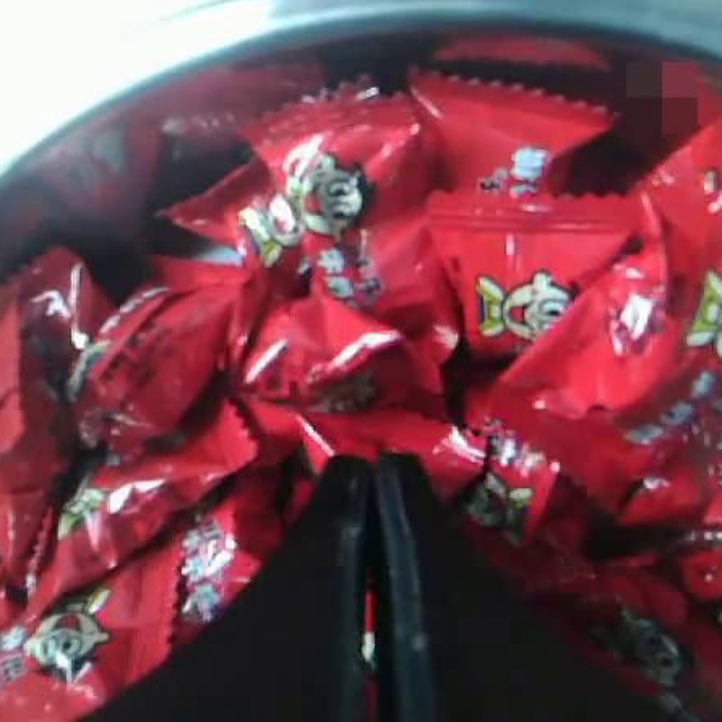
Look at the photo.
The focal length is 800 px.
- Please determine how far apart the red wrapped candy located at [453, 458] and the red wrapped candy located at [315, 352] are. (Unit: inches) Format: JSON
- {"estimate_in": 1.1}
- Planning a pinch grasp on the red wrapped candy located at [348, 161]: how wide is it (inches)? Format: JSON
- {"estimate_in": 0.9}
